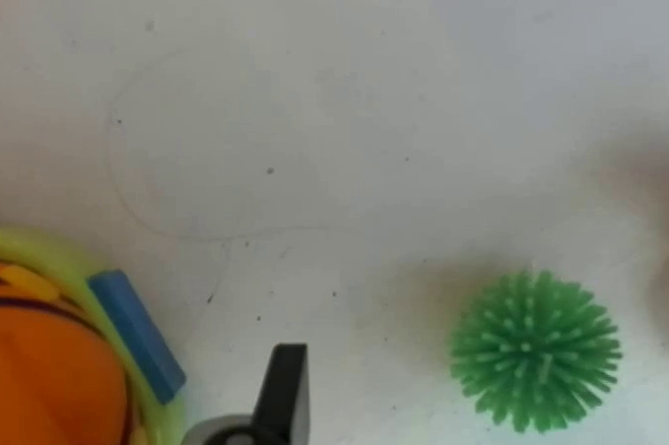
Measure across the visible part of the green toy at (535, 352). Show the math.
True span ≈ 3.7 cm
Edges: (485, 288), (585, 416)
Span in pixels = √((585 − 485)² + (416 − 288)²) = 162 px
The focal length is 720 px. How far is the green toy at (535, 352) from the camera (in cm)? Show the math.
Depth = focal length × true span ÷ span in pixels = 720 × 3.7 ÷ 162 = 16.4 cm
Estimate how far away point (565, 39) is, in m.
0.183
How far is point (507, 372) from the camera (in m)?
0.167
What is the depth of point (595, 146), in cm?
18.6
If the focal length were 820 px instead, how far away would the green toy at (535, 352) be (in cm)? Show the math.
Depth = focal length × true span ÷ span in pixels = 820 × 3.7 ÷ 162 = 18.7 cm
